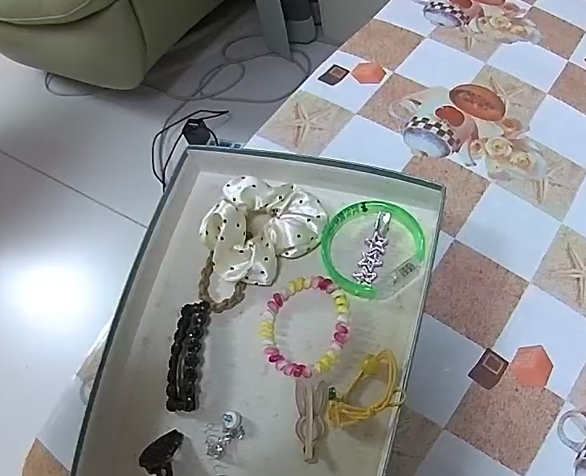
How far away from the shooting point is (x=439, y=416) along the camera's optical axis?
31.1 cm

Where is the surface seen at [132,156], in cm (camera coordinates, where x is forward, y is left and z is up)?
(122.3, 41.2, 22.3)

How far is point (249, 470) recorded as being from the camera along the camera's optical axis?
311 mm

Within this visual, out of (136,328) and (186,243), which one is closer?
(136,328)

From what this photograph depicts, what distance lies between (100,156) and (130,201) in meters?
0.203

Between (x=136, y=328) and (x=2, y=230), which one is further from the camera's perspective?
(x=2, y=230)

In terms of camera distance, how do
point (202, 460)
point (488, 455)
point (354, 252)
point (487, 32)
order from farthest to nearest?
point (487, 32) → point (354, 252) → point (202, 460) → point (488, 455)

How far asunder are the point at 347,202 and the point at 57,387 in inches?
35.56

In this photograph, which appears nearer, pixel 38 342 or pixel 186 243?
pixel 186 243

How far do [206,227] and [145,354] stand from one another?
0.360ft

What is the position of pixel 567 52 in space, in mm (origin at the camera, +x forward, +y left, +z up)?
(440, -272, 213)

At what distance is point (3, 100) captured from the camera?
1.507 metres

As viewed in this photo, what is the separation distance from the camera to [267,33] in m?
1.237

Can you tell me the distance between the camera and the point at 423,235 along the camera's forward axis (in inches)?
13.97

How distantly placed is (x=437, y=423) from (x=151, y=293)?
0.241 m

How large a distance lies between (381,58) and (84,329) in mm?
876

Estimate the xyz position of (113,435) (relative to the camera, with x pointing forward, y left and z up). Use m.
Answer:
(0.336, 0.140, -0.140)

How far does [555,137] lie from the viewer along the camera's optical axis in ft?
1.303

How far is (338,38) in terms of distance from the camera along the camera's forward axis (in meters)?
1.259

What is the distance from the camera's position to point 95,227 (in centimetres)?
115.0

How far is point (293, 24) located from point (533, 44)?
34.05 inches

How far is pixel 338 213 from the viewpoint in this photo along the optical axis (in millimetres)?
375

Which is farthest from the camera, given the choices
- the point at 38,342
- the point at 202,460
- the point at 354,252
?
the point at 38,342
